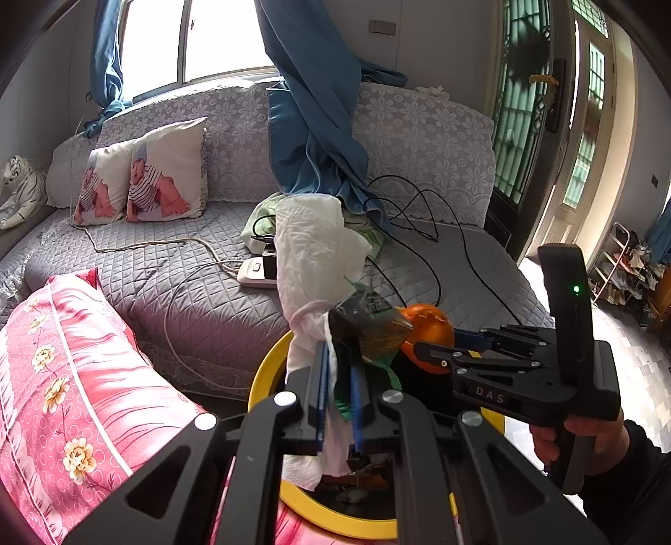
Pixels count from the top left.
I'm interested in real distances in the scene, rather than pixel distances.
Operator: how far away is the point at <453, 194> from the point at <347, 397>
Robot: Approximately 89.8 cm
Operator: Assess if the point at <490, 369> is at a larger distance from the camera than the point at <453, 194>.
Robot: No
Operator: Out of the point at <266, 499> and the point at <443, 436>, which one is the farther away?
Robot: The point at <443, 436>
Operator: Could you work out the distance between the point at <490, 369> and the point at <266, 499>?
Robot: Approximately 16.5 cm
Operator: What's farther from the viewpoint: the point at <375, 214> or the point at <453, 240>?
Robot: The point at <453, 240>
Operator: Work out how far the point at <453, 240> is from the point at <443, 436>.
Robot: Approximately 77.6 cm
